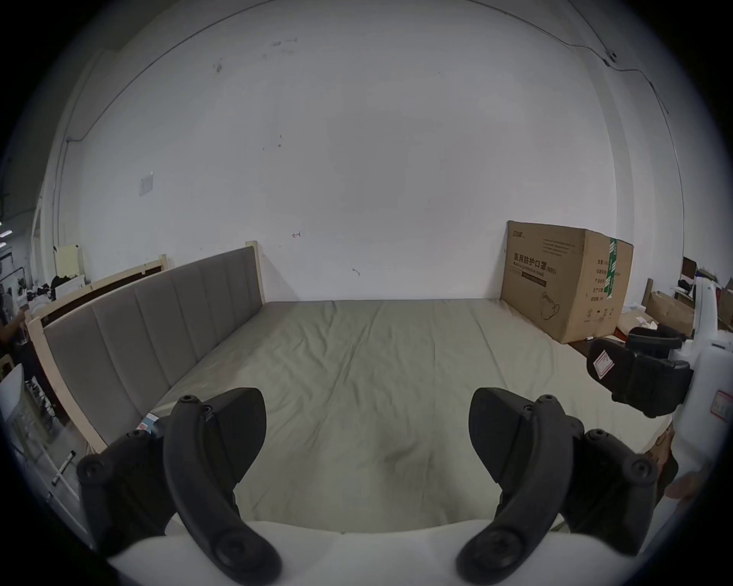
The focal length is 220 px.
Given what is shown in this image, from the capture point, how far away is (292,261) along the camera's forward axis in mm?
1205

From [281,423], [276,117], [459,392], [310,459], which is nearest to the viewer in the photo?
[310,459]

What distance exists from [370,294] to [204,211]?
122.0 centimetres

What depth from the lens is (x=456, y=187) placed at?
105.9 cm

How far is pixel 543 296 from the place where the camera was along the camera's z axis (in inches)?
32.74

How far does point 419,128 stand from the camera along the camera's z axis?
0.951 metres

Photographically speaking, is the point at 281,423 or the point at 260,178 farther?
the point at 260,178

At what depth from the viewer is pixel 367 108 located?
3.011ft

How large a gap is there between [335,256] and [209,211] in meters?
0.902

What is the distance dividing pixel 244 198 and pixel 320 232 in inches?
20.74

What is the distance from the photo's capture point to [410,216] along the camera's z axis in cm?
112.0

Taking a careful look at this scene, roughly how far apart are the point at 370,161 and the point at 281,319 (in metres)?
0.948

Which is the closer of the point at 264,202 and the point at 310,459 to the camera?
the point at 310,459

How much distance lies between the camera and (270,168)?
102.9cm

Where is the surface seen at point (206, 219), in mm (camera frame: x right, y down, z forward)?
(-1043, -487, 1114)

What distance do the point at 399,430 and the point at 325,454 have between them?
17.4 centimetres

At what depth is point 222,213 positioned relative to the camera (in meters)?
1.107

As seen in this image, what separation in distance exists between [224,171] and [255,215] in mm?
396

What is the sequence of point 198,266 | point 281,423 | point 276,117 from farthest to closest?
1. point 276,117
2. point 198,266
3. point 281,423

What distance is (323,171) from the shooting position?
104.4cm

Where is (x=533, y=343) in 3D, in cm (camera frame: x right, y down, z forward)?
(69.1, 20.7, 71.5)

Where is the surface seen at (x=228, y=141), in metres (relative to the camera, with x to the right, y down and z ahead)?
(-0.869, -0.959, 0.954)

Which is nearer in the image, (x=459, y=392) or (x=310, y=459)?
(x=310, y=459)
